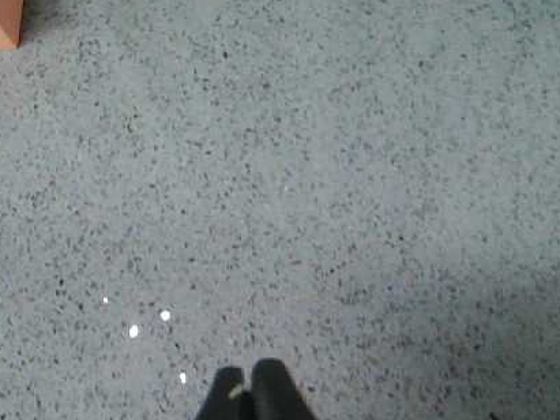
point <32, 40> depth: 0.344 meters
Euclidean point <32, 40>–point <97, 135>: 0.067 meters
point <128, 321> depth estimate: 0.292 meters
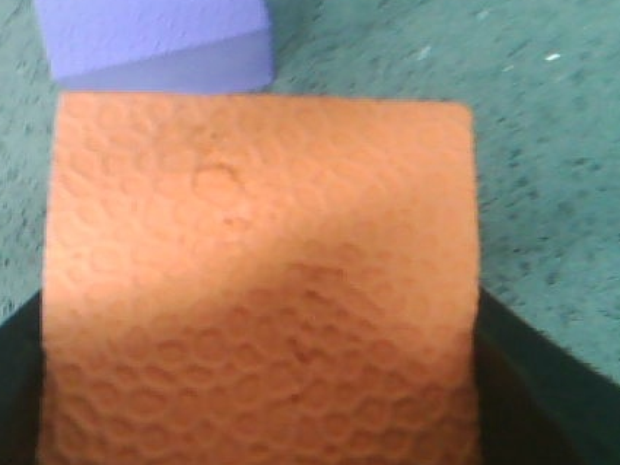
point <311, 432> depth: 0.097 meters
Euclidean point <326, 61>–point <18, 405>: 0.184 meters
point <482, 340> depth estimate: 0.099 meters
